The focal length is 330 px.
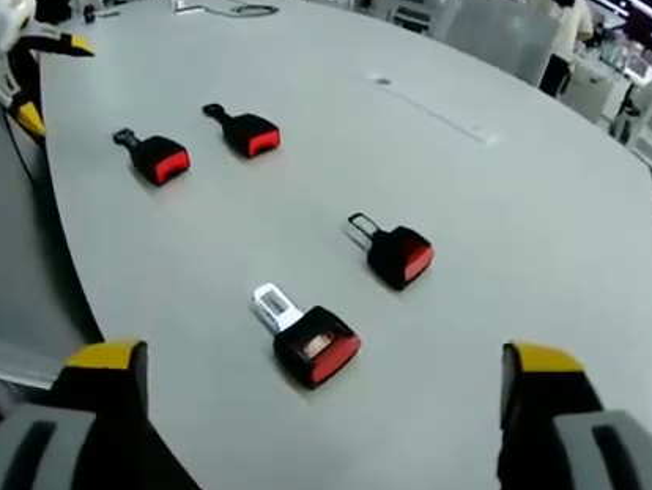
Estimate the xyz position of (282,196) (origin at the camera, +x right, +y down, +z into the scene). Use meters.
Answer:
(-0.046, -0.051, 0.347)

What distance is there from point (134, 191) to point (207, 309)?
172 mm

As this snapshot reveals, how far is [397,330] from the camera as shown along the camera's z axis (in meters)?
0.265

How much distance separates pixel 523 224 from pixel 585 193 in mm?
235

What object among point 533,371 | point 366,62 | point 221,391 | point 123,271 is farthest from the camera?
point 366,62

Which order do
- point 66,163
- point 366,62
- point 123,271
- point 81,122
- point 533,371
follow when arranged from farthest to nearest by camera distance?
point 366,62 → point 81,122 → point 66,163 → point 123,271 → point 533,371

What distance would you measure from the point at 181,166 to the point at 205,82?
27.2cm

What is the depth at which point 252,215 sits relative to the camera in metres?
0.324

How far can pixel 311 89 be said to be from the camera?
0.535 metres

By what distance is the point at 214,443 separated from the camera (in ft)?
0.613

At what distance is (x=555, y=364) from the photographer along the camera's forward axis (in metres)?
0.084

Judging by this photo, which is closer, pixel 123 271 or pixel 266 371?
pixel 266 371

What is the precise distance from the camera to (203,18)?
2.832 ft

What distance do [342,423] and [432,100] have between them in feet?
1.903

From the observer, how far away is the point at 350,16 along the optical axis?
1.051m

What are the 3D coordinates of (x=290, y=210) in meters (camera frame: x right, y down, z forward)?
(-0.036, -0.035, 0.335)

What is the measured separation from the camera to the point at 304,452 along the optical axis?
194 millimetres

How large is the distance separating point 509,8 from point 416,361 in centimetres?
114.3

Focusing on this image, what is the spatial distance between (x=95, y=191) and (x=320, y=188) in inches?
10.34

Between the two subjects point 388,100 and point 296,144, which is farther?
point 388,100

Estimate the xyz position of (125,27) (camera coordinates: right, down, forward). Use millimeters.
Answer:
(-670, -703, 782)

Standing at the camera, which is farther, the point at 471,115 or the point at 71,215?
the point at 471,115

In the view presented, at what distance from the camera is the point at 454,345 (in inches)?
10.25
